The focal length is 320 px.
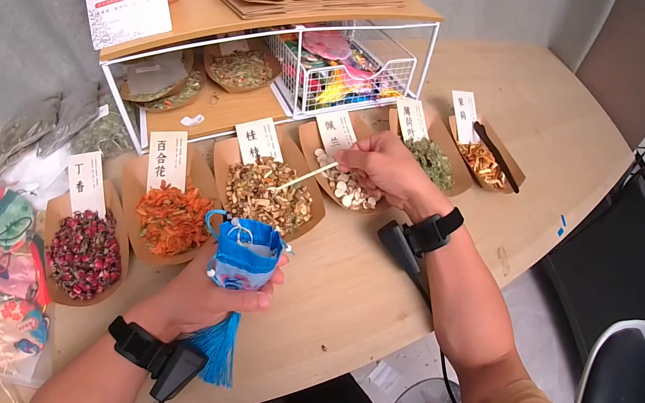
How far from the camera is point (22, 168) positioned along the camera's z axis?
34.9 centimetres

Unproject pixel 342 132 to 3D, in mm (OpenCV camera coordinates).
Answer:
(32, -104, 486)

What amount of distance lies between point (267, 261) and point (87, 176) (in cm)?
29.1

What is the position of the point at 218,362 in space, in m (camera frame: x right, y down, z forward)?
(-0.105, 0.177, 0.307)

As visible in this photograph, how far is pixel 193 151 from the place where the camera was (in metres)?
0.422

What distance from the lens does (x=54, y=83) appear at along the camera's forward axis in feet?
1.405

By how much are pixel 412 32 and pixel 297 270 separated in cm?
65.2

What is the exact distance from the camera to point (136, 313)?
26.0 cm

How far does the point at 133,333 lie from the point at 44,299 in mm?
169

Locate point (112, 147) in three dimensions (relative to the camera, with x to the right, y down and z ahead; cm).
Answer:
(-31.6, -8.4, 41.0)

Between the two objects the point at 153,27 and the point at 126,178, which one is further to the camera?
the point at 126,178

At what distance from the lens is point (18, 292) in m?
0.258

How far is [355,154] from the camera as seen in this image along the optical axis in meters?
0.375

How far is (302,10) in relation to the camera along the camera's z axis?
0.355m

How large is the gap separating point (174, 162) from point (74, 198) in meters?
0.156

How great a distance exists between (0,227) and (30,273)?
0.322ft

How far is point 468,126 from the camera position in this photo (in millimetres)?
559

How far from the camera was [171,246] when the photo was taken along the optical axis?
0.350 m

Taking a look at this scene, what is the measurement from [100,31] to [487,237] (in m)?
0.596
